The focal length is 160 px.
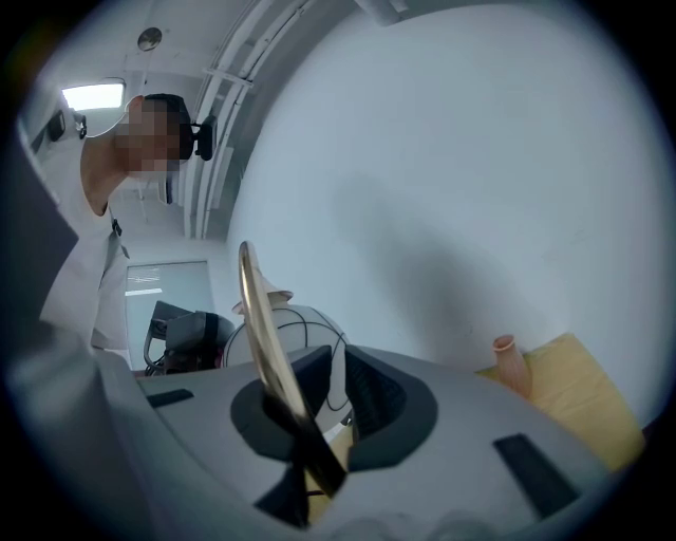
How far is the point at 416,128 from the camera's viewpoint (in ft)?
1.111

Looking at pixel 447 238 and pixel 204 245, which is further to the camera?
pixel 204 245

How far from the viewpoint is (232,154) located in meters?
1.305

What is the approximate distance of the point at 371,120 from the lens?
1.400 feet

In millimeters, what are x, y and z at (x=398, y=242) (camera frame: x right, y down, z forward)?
(166, -71, 425)

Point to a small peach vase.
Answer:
(508, 362)

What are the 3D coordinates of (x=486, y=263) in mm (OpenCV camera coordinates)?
(330, -9, 281)

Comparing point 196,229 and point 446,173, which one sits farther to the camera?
point 196,229

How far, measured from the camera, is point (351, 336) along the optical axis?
0.567 metres

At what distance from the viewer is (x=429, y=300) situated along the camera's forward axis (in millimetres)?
378

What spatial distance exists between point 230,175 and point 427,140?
2.343 meters

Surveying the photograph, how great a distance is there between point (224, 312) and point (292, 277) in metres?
1.507

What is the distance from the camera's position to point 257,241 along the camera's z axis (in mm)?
1124

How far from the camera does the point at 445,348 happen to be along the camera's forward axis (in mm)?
349

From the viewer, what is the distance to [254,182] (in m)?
1.157

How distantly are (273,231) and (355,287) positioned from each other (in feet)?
2.198

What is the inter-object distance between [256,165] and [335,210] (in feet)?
3.643

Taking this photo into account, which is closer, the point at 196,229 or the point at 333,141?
the point at 333,141
